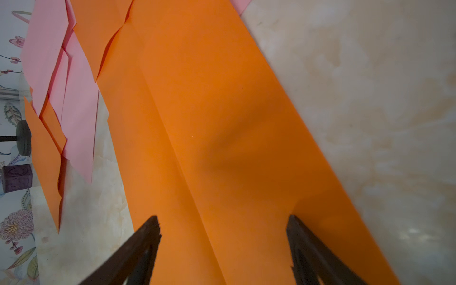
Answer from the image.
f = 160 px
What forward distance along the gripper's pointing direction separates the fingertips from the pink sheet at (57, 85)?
267 millimeters
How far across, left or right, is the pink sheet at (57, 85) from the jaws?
left 339 millimeters
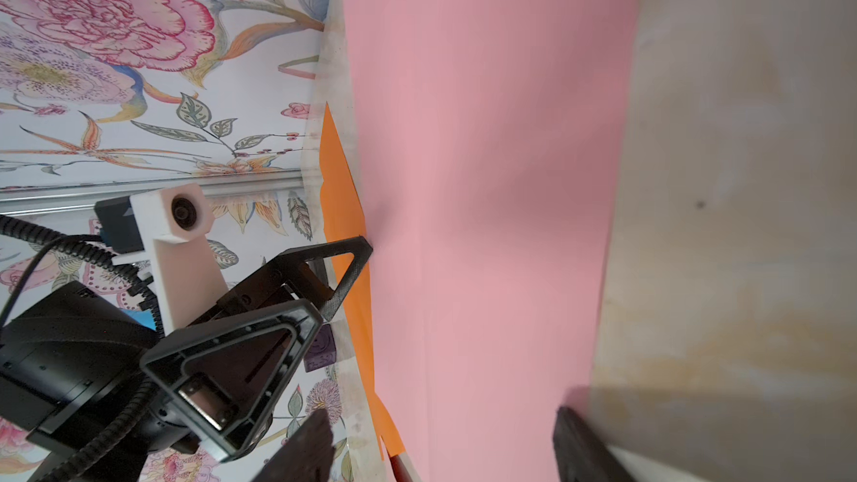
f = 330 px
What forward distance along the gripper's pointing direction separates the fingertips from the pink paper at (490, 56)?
46 millimeters
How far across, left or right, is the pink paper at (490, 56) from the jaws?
right 13 millimeters
